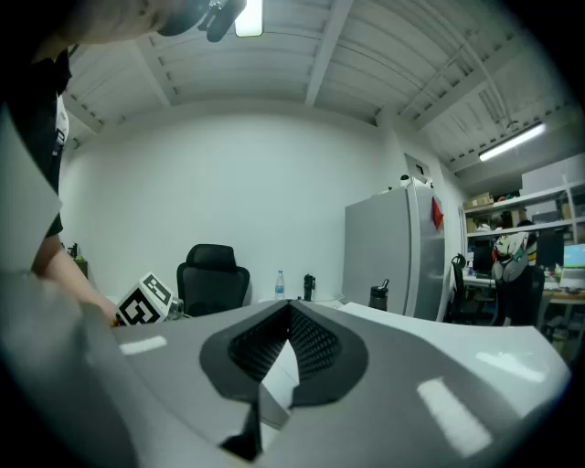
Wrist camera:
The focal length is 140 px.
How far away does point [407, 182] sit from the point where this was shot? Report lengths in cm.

69 cm

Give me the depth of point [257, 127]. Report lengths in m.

1.11 m

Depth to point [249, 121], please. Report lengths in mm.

1104 mm

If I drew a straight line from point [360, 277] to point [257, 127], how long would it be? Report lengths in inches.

60 in

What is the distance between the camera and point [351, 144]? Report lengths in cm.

123 cm

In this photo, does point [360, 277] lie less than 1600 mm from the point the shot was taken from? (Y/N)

Y

